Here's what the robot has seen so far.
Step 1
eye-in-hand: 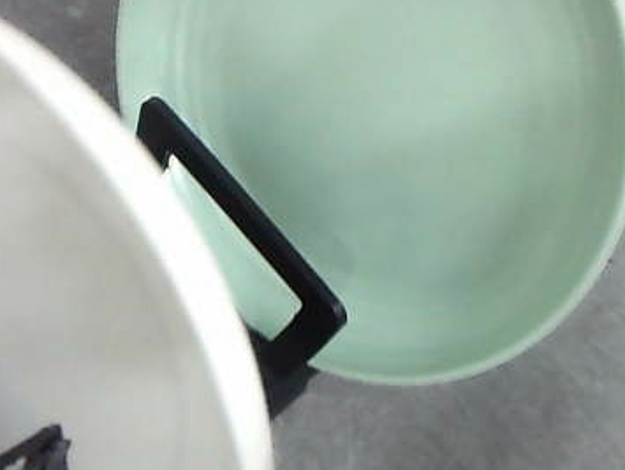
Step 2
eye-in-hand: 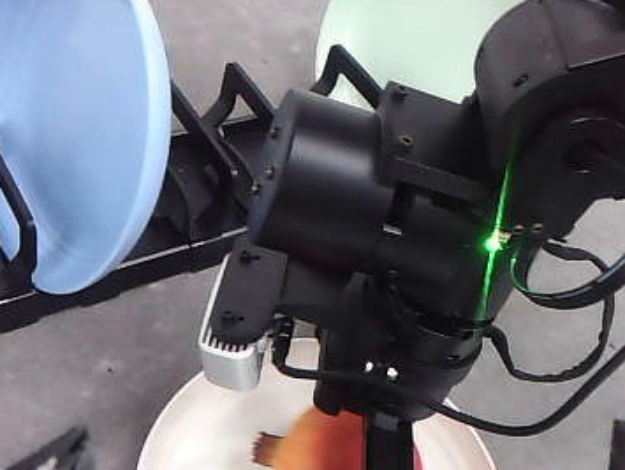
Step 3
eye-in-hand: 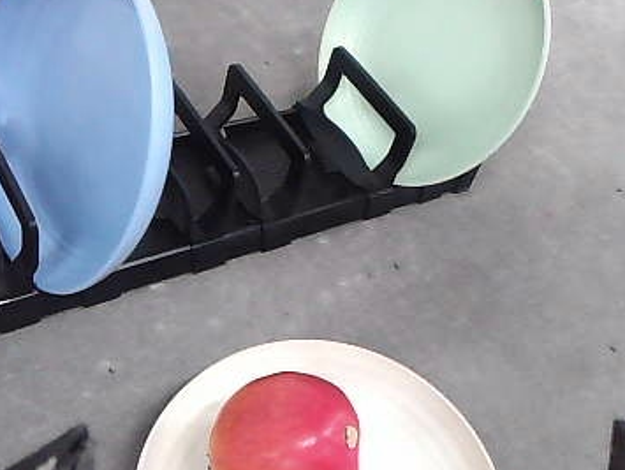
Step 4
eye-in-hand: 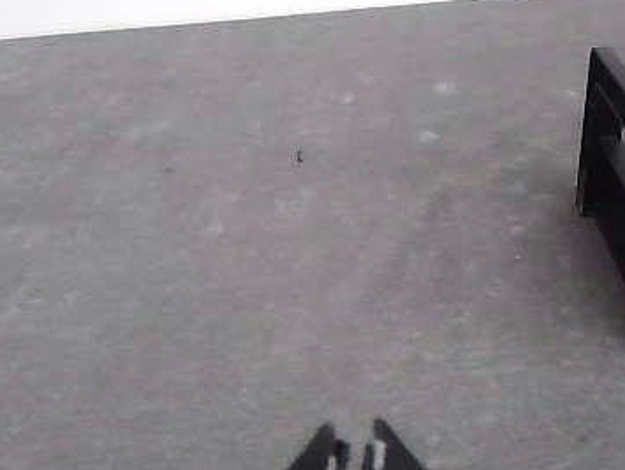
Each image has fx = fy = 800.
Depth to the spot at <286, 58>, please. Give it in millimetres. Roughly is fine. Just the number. 614
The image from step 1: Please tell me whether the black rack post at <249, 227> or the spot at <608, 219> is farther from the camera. black rack post at <249, 227>
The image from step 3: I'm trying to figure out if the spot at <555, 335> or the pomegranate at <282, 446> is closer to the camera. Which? pomegranate at <282, 446>
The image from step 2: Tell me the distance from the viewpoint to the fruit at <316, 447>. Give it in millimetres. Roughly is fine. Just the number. 362
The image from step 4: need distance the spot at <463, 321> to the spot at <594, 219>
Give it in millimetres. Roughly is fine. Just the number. 99
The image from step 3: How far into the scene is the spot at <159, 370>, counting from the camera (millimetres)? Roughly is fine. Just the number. 488
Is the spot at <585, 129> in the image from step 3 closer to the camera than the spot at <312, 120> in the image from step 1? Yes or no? no
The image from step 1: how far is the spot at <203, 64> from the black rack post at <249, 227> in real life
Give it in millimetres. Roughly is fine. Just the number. 75
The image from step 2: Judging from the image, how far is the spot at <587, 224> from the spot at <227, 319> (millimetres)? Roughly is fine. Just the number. 440
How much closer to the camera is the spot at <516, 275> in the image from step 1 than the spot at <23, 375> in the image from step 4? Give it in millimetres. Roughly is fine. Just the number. 54
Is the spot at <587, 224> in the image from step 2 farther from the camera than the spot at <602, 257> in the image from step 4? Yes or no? yes
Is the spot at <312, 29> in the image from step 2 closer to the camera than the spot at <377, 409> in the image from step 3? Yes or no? no
